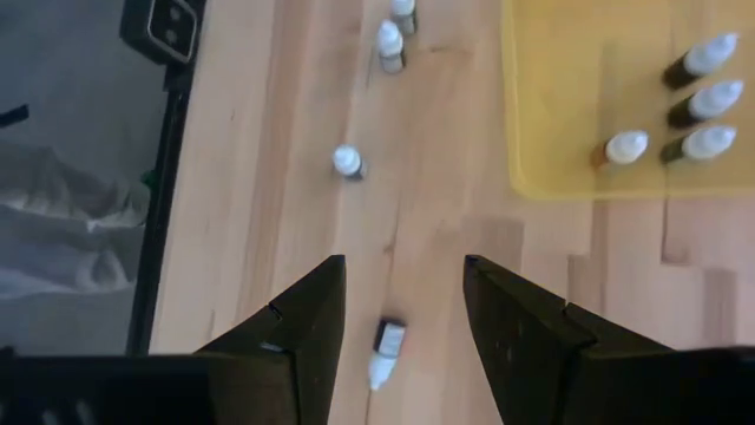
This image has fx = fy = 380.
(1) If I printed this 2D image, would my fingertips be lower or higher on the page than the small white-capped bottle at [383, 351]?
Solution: Higher
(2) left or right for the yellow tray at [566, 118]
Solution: Right
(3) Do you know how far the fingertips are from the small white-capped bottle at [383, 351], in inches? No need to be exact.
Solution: 6 inches
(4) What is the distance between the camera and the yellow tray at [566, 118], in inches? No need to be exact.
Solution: 11 inches
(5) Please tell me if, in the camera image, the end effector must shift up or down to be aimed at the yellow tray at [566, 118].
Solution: Up
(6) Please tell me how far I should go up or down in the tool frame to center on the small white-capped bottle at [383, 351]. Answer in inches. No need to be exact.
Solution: Down 5 inches
